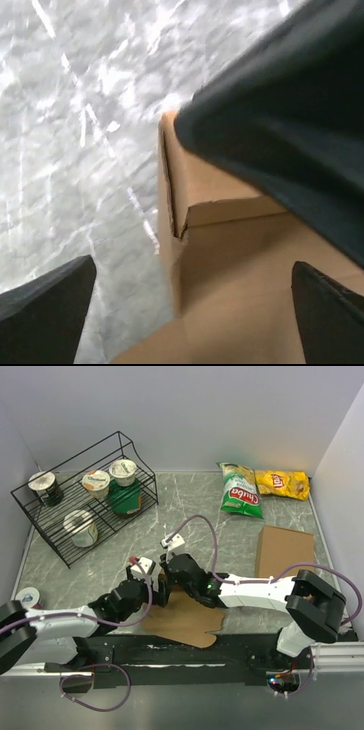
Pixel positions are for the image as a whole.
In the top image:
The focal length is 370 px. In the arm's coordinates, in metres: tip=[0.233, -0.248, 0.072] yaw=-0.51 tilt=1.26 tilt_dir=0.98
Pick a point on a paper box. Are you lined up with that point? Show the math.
Paper box: at (227, 308)
Spot straight below the gripper: (169, 293)
Error right in the picture ≈ 0.032 m
Error up in the picture ≈ -0.006 m
Picture right, in the arm's axes = (cos(yaw), sin(yaw)) = (cos(-0.51), sin(-0.51)) = (0.873, -0.488)
Picture up, in the arm's axes = (-sin(yaw), cos(yaw)) = (0.488, 0.873)
Move = error right × picture right + error up × picture up = 0.032 × (0.873, -0.488) + (-0.006) × (0.488, 0.873) = (0.025, -0.021) m
New position = tip + move = (0.233, -0.248) + (0.025, -0.021) = (0.258, -0.269) m
Length of the move = √(0.025² + (-0.021)²) = 0.033 m
Lined up (within 0.02 m)? 0.033 ≥ 0.02, so no
